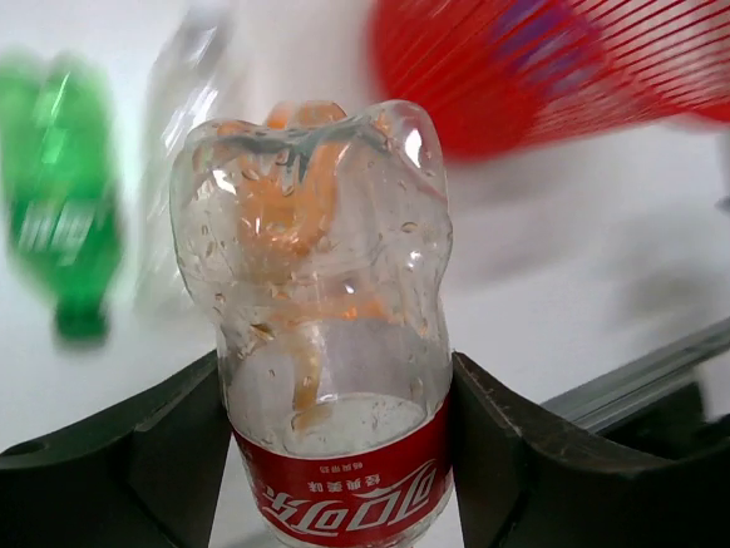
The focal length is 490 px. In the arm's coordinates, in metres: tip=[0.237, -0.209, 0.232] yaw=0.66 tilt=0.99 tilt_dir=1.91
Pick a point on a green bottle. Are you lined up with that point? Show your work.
Green bottle: pixel (45, 109)
Where the gripper would land if it went straight down: (340, 361)
Offset right in the picture ≈ -0.103 m
Offset up in the picture ≈ 0.131 m
Picture right, in the arm's axes = (cos(yaw), sin(yaw)) = (cos(0.66), sin(0.66)) = (0.790, 0.613)
Picture up, in the arm's axes = (-sin(yaw), cos(yaw)) = (-0.613, 0.790)
Move = offset right · picture right + offset up · picture up = -0.103 · (0.790, 0.613) + 0.131 · (-0.613, 0.790) = (-0.162, 0.040) m
New position = tip + move = (0.237, -0.209) + (-0.162, 0.040) = (0.075, -0.169) m
Distance to move = √((-0.162)² + 0.040²) = 0.167 m
Lined up (within 0.02 m)? 0.167 ≥ 0.02, so no
